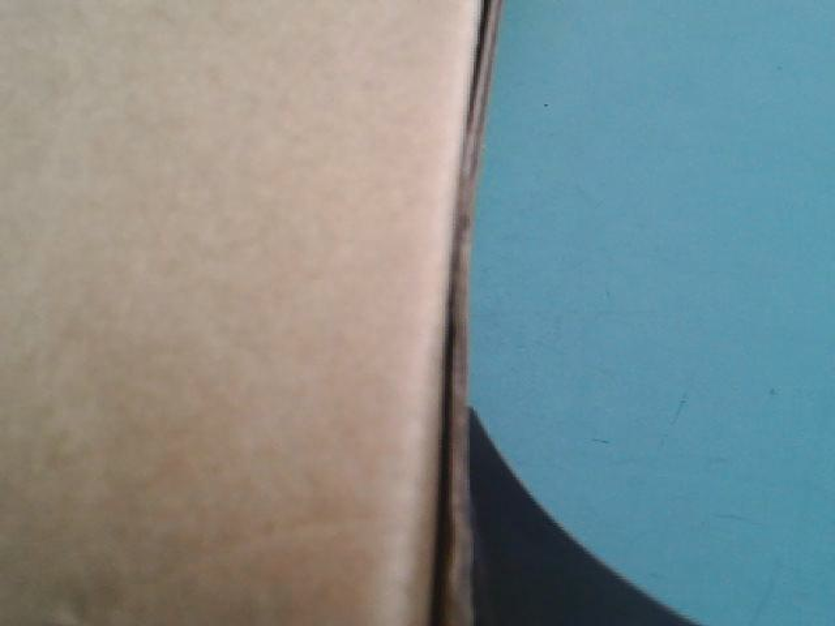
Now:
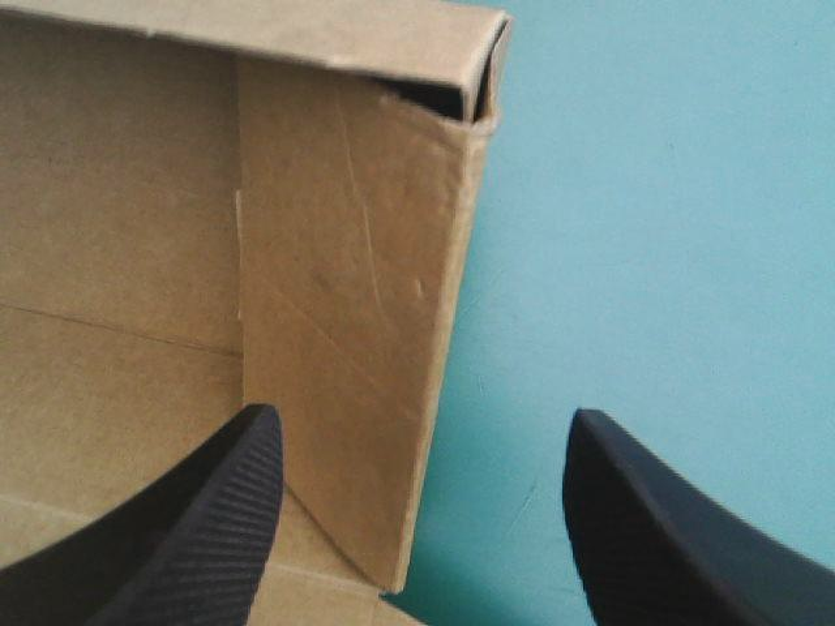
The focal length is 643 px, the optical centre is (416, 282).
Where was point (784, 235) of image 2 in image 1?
out of view
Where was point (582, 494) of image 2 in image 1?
on the gripper
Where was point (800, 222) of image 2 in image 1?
out of view
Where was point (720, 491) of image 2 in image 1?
out of view
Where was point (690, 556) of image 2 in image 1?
on the gripper
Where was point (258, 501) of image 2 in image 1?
on the gripper
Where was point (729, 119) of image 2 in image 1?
out of view
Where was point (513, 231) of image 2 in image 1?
[636, 144]
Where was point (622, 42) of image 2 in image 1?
out of view
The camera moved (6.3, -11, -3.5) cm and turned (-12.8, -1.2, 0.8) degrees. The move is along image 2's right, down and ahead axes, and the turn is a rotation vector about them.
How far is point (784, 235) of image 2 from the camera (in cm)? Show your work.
Same point in image 1: out of view, so can't triangulate
Depth by eye: about 31.2 cm
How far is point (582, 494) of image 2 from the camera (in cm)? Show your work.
Same point in image 1: it moves with the camera, so can't triangulate
Depth by eye: about 11.0 cm
